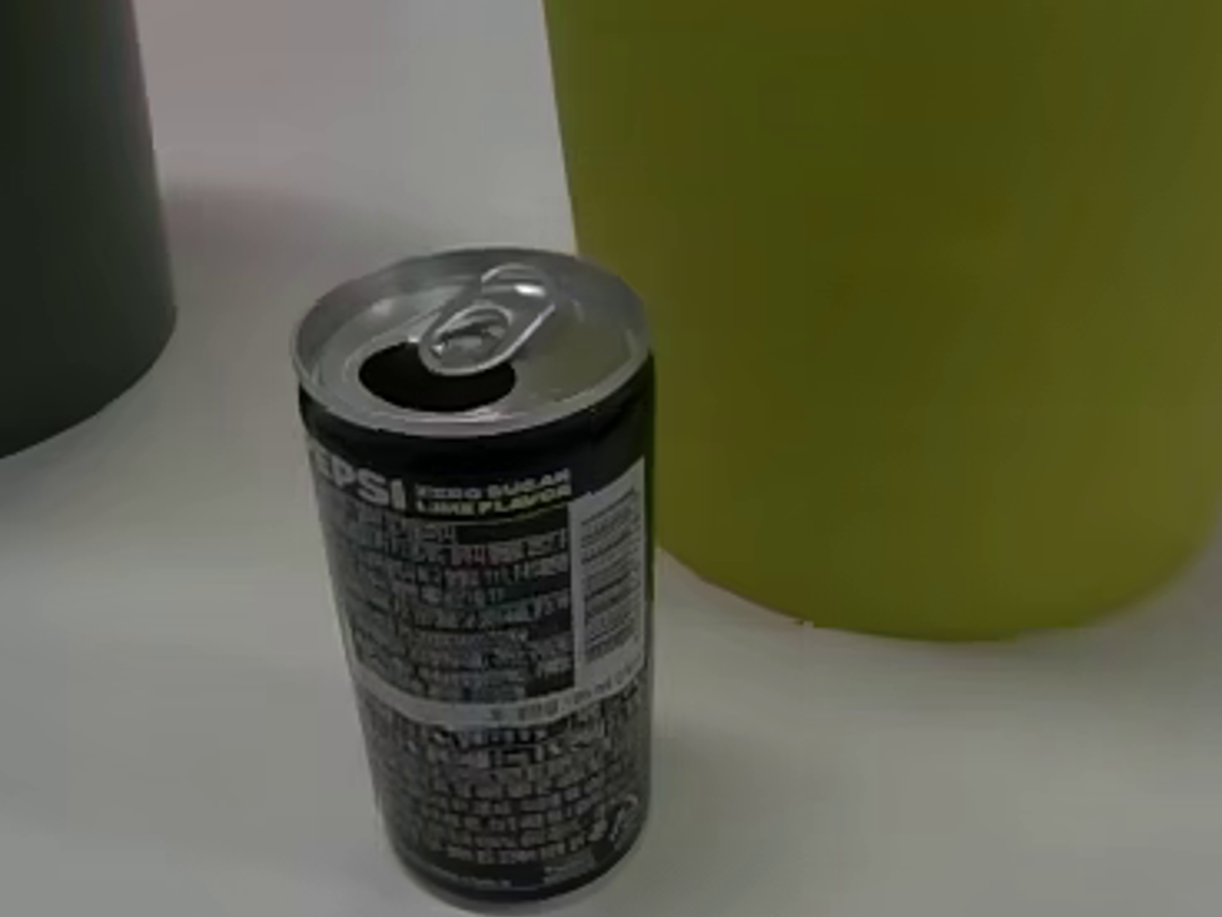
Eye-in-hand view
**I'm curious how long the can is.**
Approximately 110 mm

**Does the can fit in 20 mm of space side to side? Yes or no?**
No

